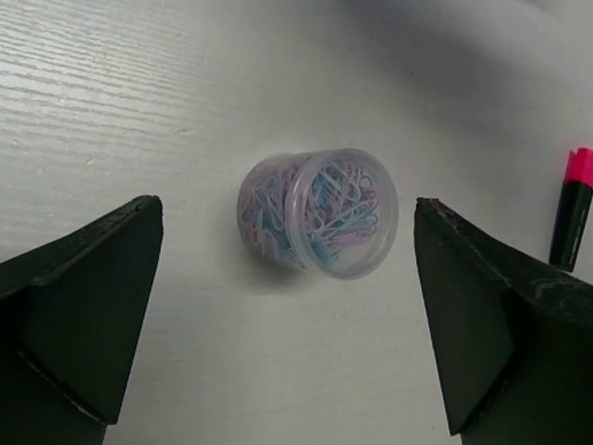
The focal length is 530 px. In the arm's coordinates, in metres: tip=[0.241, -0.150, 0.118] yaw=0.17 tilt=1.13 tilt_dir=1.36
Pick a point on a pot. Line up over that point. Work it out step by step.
Pot: at (319, 213)
Spot straight below the gripper: (143, 209)
Error right in the picture: about 0.061 m
Error up in the picture: about -0.001 m
Picture right, in the arm's axes = (cos(yaw), sin(yaw)) = (cos(0.17), sin(0.17)) = (0.986, 0.169)
Picture up, in the arm's axes = (-sin(yaw), cos(yaw)) = (-0.169, 0.986)
Move = error right * picture right + error up * picture up = 0.061 * (0.986, 0.169) + (-0.001) * (-0.169, 0.986) = (0.060, 0.009) m
Target = tip + move = (0.241, -0.150) + (0.060, 0.009) = (0.301, -0.141) m
Length of the move = sqrt(0.060^2 + 0.009^2) = 0.061 m
Already lined up (within 0.02 m)? 0.061 >= 0.02, so no
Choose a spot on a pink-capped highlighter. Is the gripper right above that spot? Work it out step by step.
Pink-capped highlighter: at (576, 204)
Spot straight below the gripper: (143, 209)
Error right in the picture: about 0.356 m
Error up in the picture: about 0.006 m
Picture right, in the arm's axes = (cos(yaw), sin(yaw)) = (cos(0.17), sin(0.17)) = (0.986, 0.169)
Picture up, in the arm's axes = (-sin(yaw), cos(yaw)) = (-0.169, 0.986)
Move = error right * picture right + error up * picture up = 0.356 * (0.986, 0.169) + 0.006 * (-0.169, 0.986) = (0.350, 0.066) m
Target = tip + move = (0.241, -0.150) + (0.350, 0.066) = (0.591, -0.084) m
Length of the move = sqrt(0.350^2 + 0.066^2) = 0.356 m
Lined up (within 0.02 m)? 0.356 >= 0.02, so no
